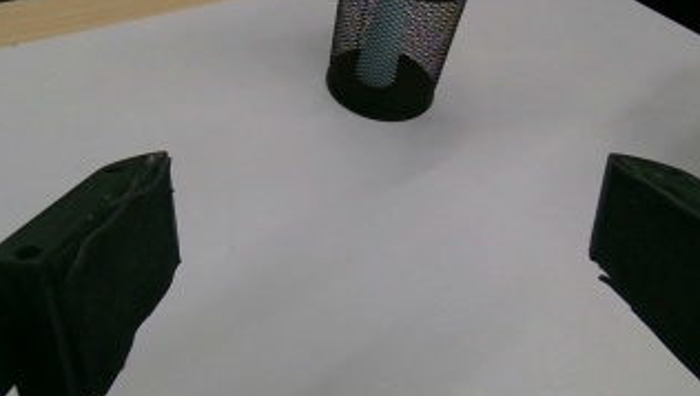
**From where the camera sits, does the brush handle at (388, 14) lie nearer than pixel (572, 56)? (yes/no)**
yes

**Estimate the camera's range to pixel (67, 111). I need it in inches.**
Depth: 11.8 inches.

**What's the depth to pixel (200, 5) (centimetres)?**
That's 43.8 centimetres.

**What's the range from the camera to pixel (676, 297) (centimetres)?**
7.7 centimetres from the camera.

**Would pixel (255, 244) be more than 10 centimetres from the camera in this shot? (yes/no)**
yes

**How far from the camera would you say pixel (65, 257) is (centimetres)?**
It's 6.3 centimetres away.

